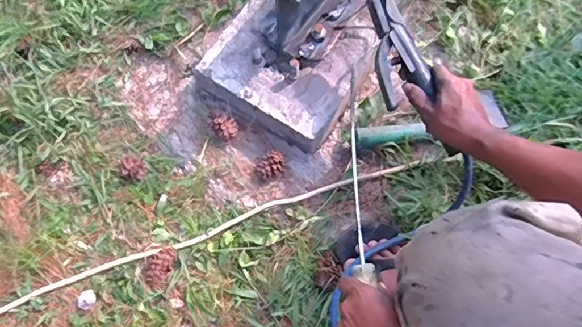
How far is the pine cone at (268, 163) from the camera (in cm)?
75.3
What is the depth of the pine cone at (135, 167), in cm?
76.2
